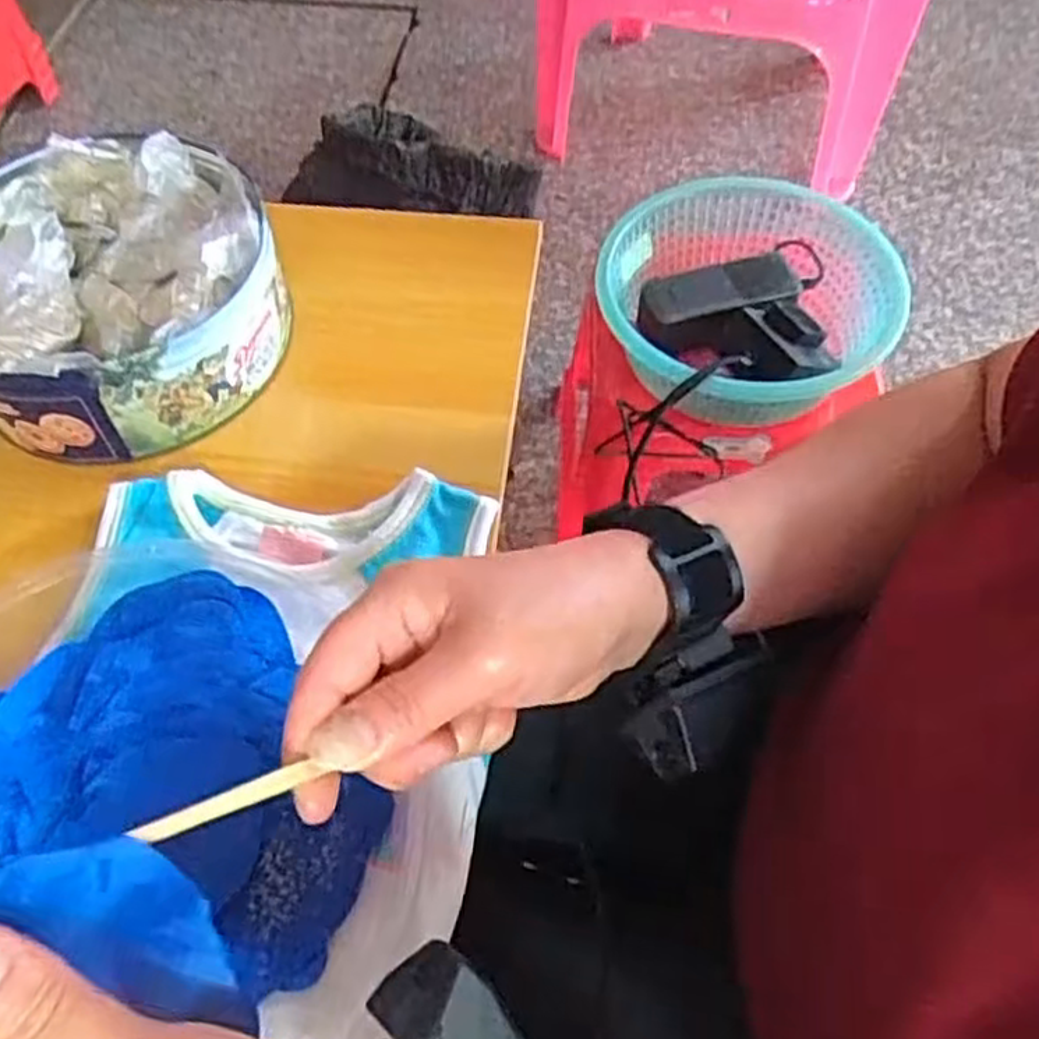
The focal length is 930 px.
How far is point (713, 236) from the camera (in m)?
0.752
